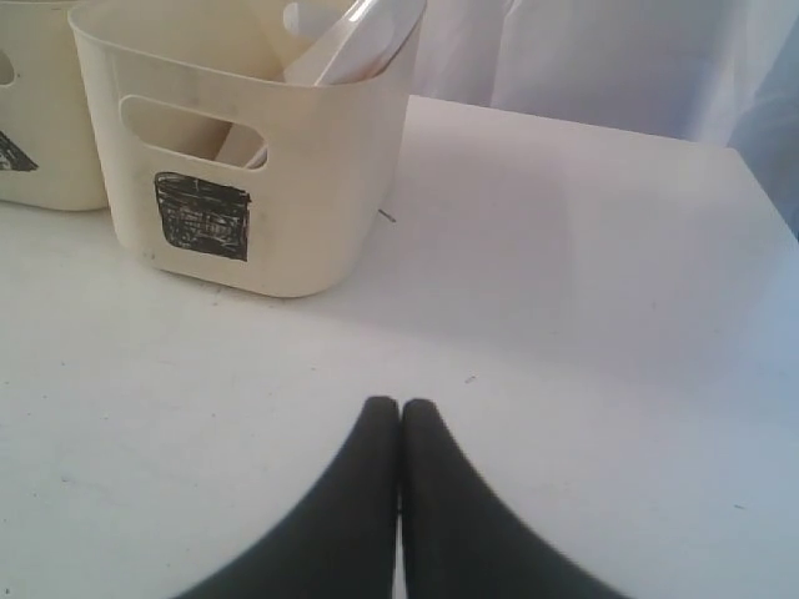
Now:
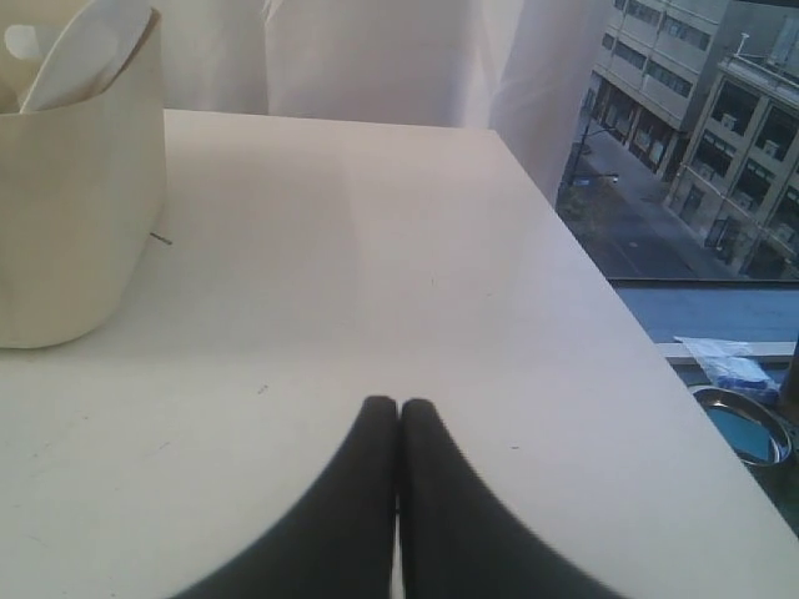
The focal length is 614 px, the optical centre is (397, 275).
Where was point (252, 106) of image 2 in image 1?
[477, 98]
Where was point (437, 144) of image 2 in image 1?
[669, 156]
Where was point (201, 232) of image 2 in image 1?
[422, 215]
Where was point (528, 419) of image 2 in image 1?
[754, 476]
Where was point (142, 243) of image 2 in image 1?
[373, 218]
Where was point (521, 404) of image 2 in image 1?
[746, 457]
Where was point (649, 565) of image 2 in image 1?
out of view
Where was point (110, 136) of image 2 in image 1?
[376, 116]
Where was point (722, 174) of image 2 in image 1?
out of view
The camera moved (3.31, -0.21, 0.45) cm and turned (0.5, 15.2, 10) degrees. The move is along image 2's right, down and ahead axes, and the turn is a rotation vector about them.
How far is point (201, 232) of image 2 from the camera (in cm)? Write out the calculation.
Match in image 1: (422, 215)
Lens distortion: small
With the camera's turn undone = (422, 215) rotated by (-0.5, -15.2, -10) degrees = (247, 230)
Parallax in x = 247 - 201 = 46 px
Pixels from centre = 247 - 397 = -150 px
Depth = (focal length * move right - pixels from centre * move ahead) / parallax = (614 * 3.31 - (-150) * 0.45) / 46 = (2032.34 - (-67.5)) / 46 = 2099.84 / 46 = 45.6 cm
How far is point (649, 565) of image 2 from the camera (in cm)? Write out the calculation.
Match in image 1: out of view, so can't triangulate
Depth ≈ 27.8 cm
